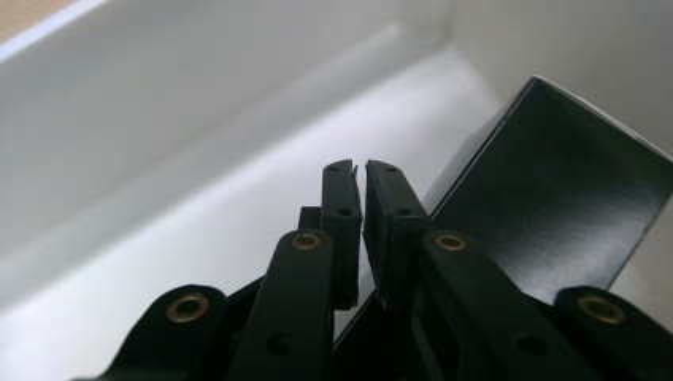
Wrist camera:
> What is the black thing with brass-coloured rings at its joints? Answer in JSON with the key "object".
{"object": "two-fingered gripper"}
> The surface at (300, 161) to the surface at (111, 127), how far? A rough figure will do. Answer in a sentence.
The vector from the surface at (300, 161) to the surface at (111, 127) has a length of 8 cm.
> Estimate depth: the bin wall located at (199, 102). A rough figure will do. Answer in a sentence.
The camera depth at the bin wall located at (199, 102) is 15 cm.
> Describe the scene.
A black two-fingered gripper reaches into a white, bin-like container. A dark box with flat faces rests inside, on the right and partly behind the gripper. A bit of light wood-coloured surface shows at the top left corner.
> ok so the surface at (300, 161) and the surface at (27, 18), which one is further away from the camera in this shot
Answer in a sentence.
From the camera's viewpoint, the farther of the surface at (300, 161) and the surface at (27, 18) is the surface at (27, 18).
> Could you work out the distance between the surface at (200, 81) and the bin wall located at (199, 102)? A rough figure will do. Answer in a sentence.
The segment joining the surface at (200, 81) and the bin wall located at (199, 102) has a length of 1 cm.
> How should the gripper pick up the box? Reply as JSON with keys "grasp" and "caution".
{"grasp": "Open the fingers and close them on two opposite flat sides of the box", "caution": "Squeeze gently and avoid hitting the container walls"}
